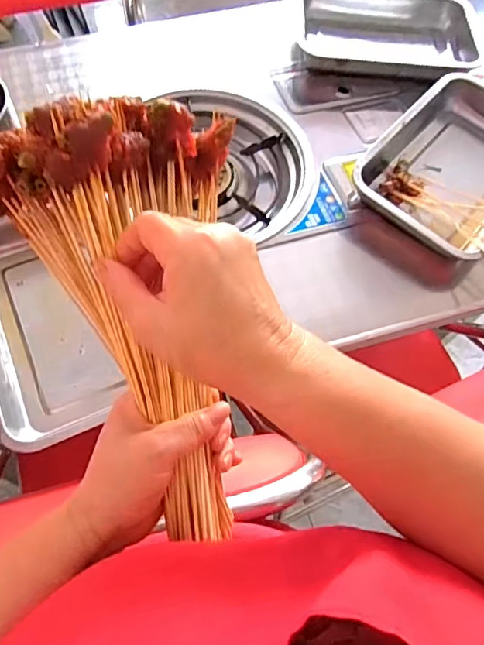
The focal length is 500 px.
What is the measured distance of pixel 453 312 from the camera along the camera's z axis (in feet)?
2.487

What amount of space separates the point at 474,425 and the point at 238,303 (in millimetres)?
147

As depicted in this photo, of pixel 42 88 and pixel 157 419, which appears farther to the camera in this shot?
pixel 42 88

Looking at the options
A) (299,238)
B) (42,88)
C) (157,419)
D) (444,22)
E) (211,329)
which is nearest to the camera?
(211,329)

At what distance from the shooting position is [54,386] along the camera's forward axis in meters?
0.612

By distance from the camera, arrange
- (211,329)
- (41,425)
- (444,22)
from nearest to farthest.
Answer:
(211,329)
(41,425)
(444,22)

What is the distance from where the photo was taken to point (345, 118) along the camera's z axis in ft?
2.801

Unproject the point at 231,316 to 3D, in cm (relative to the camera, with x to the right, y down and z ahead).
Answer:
(-0.5, -0.3, 24.3)

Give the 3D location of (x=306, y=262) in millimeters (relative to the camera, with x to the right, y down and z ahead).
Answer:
(89, -85, 716)

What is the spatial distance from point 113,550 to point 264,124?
0.732 meters

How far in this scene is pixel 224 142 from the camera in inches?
13.16

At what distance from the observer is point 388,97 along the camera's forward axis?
2.838 ft

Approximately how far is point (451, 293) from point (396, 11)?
0.587 metres

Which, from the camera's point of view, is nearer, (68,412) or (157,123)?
(157,123)

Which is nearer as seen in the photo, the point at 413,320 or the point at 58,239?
the point at 58,239

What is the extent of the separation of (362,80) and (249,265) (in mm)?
762

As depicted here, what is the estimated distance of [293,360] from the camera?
0.261 meters

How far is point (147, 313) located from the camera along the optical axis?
0.852 ft

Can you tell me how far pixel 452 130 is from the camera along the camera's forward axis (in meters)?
0.868

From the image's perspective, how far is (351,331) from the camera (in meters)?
0.724

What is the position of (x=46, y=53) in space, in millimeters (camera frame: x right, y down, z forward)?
(-350, -481, 852)

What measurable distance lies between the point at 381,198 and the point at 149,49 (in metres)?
0.518

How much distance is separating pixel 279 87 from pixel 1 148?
0.702 m
